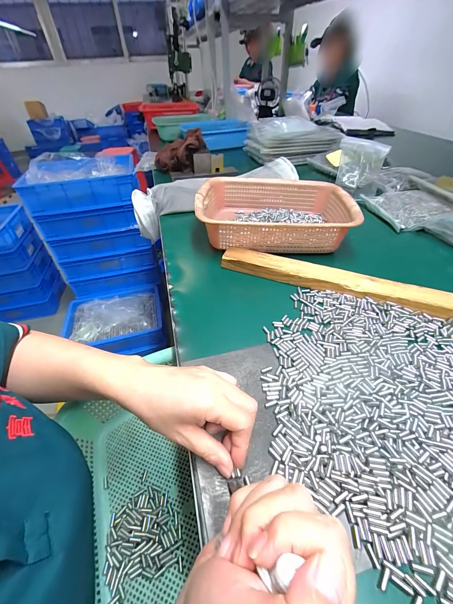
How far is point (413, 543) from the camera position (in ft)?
0.626

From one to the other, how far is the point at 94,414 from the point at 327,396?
0.316 meters

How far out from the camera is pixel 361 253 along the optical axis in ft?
1.968

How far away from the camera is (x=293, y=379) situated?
288 mm

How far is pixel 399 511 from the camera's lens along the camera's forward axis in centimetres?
20.3

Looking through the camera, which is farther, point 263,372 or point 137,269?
point 137,269

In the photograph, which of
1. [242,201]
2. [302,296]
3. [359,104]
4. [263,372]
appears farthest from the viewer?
[359,104]

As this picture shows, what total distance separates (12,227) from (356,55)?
211.4cm

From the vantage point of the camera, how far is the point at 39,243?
4.461 ft

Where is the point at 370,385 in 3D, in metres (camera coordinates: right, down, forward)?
(0.154, 0.089, 0.279)

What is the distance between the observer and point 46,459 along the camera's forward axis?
197 mm

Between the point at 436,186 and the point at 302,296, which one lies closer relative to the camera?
the point at 302,296

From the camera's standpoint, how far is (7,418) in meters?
0.189

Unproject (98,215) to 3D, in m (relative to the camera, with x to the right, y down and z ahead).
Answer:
(-0.500, -0.340, 1.017)

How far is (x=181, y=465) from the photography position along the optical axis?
351 mm

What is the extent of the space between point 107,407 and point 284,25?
168.6cm

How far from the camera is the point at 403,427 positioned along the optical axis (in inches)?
9.51

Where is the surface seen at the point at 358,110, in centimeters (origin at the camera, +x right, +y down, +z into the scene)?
(97.1, -141.0, 191.4)

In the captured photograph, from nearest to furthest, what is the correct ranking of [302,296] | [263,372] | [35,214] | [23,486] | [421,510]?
[23,486], [421,510], [263,372], [302,296], [35,214]

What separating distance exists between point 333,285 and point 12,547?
411 millimetres

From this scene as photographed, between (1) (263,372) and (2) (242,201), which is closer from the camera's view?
(1) (263,372)

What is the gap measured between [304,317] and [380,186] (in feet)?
1.838

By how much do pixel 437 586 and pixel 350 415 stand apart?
4.55 inches
